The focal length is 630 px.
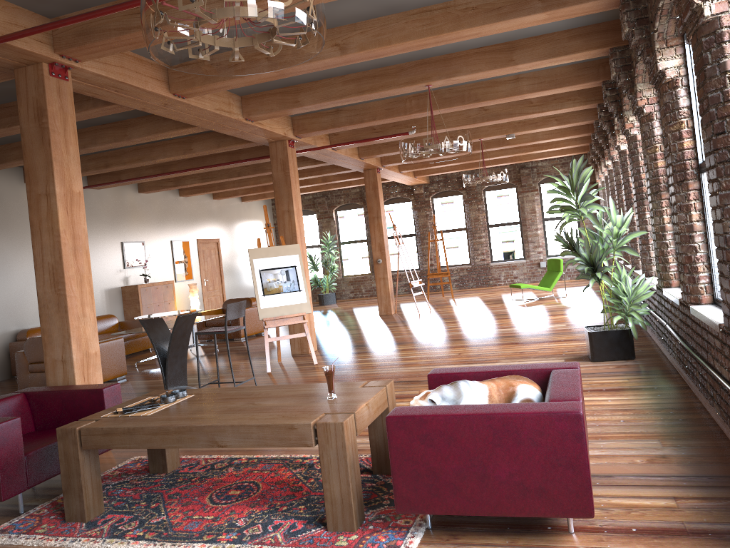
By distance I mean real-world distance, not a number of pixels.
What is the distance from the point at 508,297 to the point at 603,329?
778cm

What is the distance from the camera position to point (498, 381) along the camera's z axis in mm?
3320

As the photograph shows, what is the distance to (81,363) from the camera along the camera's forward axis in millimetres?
4911

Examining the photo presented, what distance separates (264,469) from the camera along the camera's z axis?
4117 millimetres

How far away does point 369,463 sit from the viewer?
4.00 m

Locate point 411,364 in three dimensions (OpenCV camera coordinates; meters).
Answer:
(0.54, 1.39, 7.35)

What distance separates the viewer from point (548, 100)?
9.33 m

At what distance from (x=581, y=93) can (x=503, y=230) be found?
8.40m

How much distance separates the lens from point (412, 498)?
2848mm

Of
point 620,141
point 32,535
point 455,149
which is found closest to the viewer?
point 32,535

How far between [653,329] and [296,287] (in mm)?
4375

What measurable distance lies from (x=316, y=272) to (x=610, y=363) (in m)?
13.5

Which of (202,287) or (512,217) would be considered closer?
(202,287)

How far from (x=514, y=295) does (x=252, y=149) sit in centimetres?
703

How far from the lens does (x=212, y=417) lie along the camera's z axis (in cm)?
344

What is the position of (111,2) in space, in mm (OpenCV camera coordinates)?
(-1868, -1784, 4655)

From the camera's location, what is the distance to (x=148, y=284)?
12.7 metres

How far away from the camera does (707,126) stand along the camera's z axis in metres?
3.58

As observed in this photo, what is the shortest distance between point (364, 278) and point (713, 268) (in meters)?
14.1

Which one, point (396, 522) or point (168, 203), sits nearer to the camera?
point (396, 522)

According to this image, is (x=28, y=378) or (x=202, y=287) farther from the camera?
(x=202, y=287)

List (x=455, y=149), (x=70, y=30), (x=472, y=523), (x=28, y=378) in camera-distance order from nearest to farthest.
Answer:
(x=472, y=523) → (x=70, y=30) → (x=455, y=149) → (x=28, y=378)

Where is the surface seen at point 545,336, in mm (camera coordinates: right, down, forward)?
(2365, 1203, 8297)
